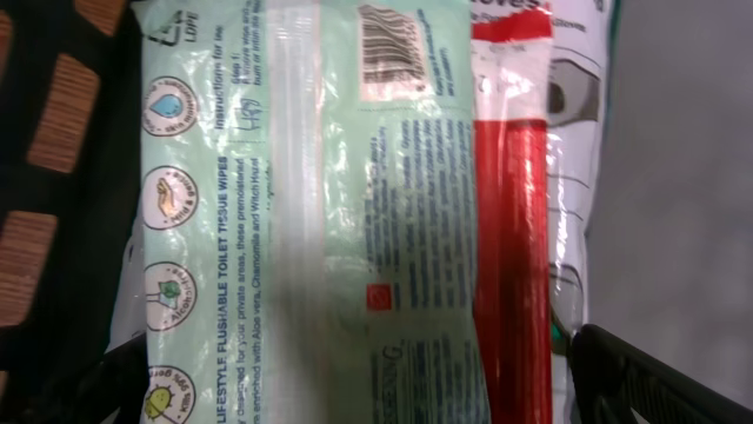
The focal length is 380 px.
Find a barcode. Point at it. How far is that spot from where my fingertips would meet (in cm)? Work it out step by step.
Where the fingertips would meet: at (373, 348), depth ≈ 9.5 cm
Barcode: at (393, 66), depth ≈ 8.4 cm
Ahead = object depth - fingertip depth = 8.4 - 9.5 = -1.1 cm
Right of the fingertips ≈ 0.4 cm
Down from the fingertips ≈ -6.6 cm
Total distance = √(ahead² + right² + down²) = √((-1.1)² + 0.4² + (-6.6)²) = 6.7 cm
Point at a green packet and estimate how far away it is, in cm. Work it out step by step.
Pixel: (310, 194)
Edge pixels: (142, 215), (475, 208)
Size in pixels = √((475 - 142)² + (215 - 208)²) = 333 px
Actual size ≈ 6.8 cm
Distance = focal length · actual size / size in pixels = 380 · 6.8 / 333 = 7.8 cm
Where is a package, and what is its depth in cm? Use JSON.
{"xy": [581, 18], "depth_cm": 10.8}
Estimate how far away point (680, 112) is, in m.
0.132
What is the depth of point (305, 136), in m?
0.079
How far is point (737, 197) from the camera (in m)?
0.129
